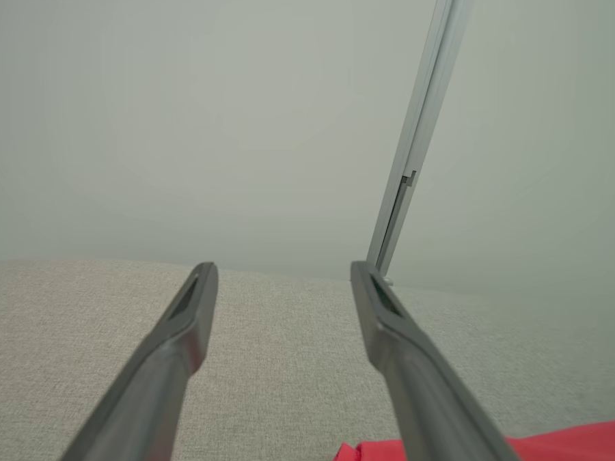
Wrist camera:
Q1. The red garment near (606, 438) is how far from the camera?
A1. The depth is 268 millimetres.

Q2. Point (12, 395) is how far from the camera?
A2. The depth is 217 millimetres.

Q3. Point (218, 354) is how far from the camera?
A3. The depth is 290 millimetres.

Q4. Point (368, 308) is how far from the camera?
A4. The depth is 86 millimetres.

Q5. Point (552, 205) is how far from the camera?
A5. The depth is 816 millimetres.

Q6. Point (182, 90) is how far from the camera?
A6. The depth is 620 millimetres.

